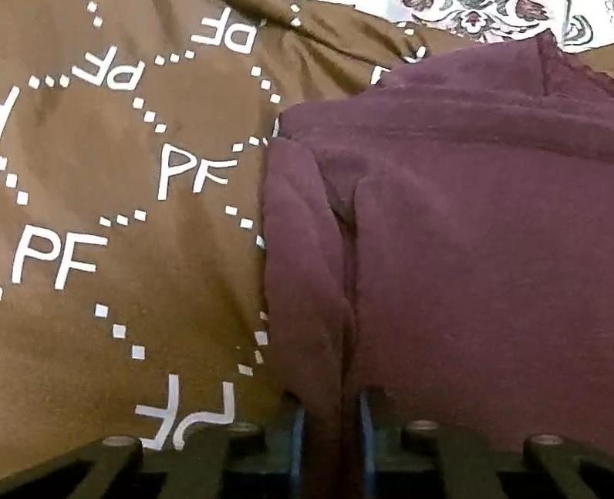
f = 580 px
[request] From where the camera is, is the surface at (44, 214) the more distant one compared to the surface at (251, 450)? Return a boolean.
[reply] true
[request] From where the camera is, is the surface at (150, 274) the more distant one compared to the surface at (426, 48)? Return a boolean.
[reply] false
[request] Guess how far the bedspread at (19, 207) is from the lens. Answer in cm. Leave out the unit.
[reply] 20.6
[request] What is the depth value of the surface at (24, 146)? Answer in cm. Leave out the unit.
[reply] 21.6
